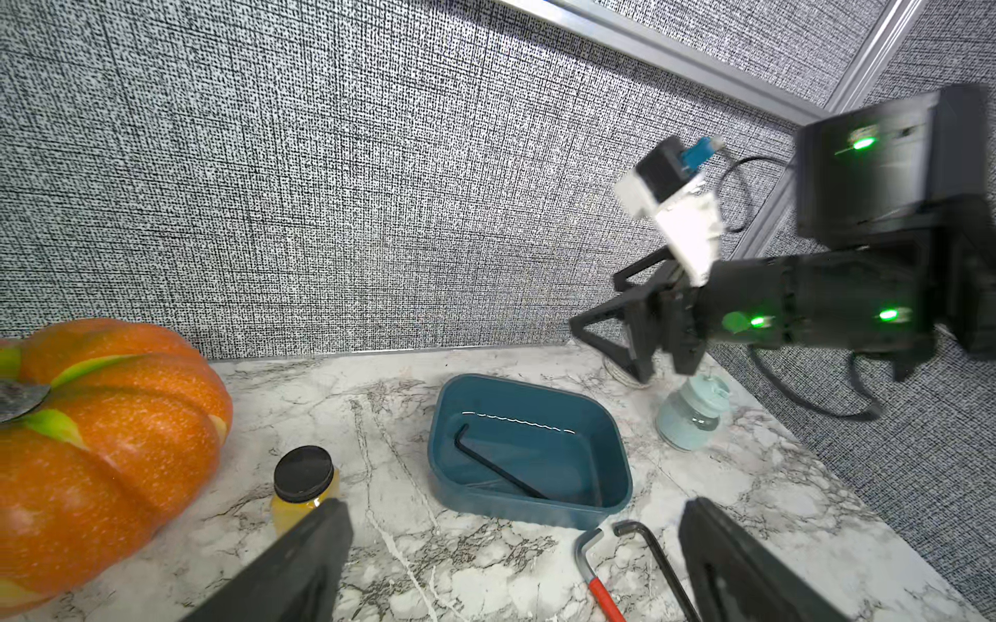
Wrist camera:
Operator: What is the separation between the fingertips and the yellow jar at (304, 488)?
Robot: 0.260 m, roughly.
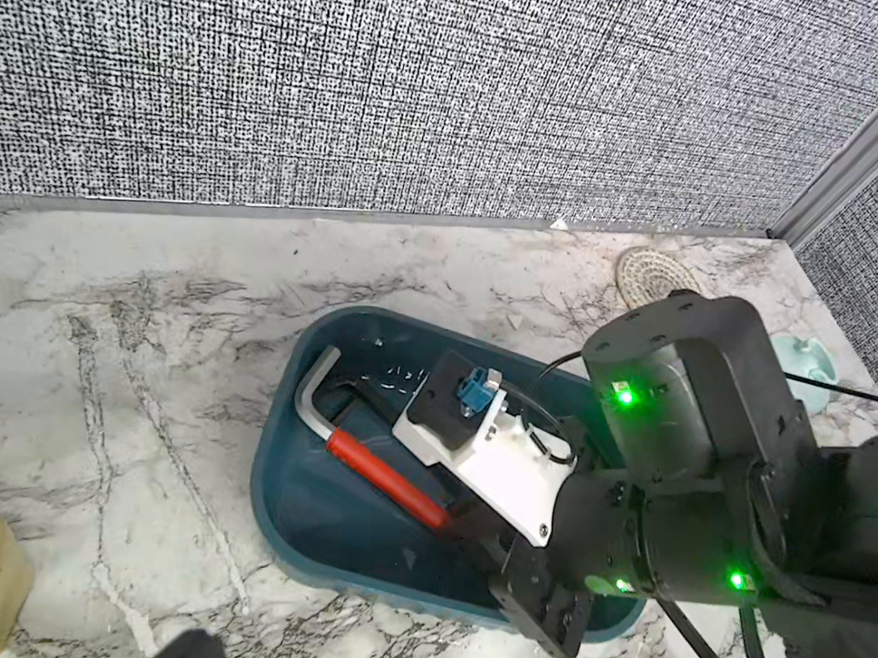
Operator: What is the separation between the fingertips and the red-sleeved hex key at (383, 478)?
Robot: 0.301 m, roughly.
